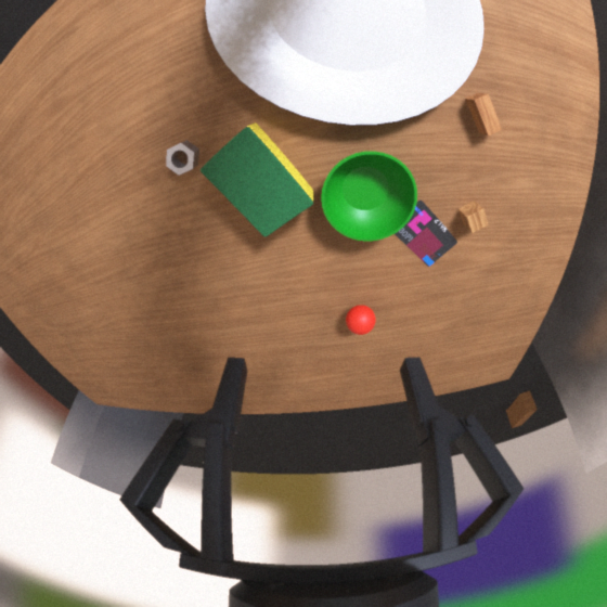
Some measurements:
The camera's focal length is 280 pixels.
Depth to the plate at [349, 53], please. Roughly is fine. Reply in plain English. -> From the viewpoint of this photo, the plate at [349, 53] is 179mm away.
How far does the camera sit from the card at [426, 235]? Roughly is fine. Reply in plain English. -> The distance from the camera to the card at [426, 235] is 314mm.
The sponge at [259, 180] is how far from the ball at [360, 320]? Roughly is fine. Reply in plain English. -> The distance of the ball at [360, 320] from the sponge at [259, 180] is about 222mm.
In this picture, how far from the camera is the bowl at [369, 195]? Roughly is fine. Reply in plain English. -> The distance between the lens and the bowl at [369, 195] is 282mm.
